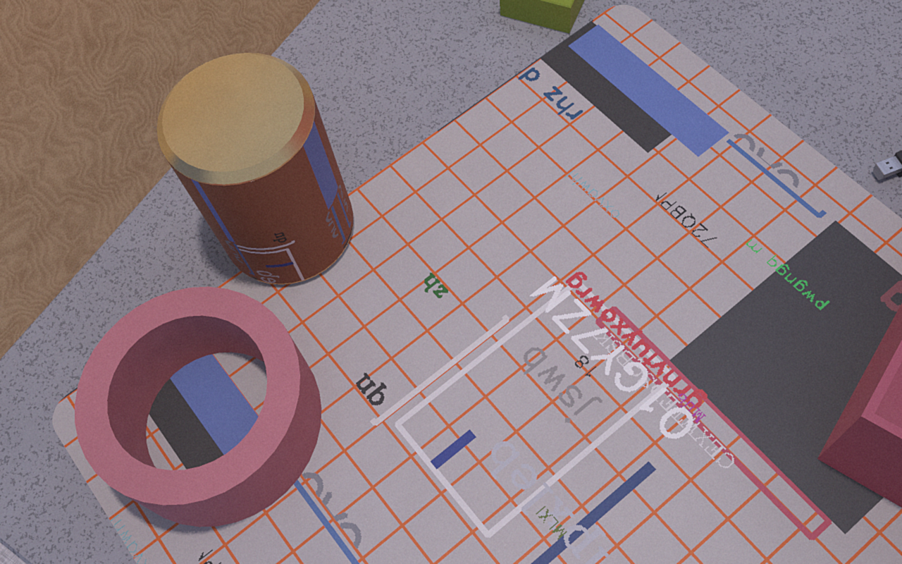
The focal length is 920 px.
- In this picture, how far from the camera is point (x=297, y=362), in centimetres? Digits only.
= 43
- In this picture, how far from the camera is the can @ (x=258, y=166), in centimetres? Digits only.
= 41
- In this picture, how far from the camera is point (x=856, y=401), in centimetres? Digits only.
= 42
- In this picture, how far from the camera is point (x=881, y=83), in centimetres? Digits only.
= 53
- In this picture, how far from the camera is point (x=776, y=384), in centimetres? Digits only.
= 46
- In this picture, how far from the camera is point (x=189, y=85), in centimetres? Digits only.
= 43
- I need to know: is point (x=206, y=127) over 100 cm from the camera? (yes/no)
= no
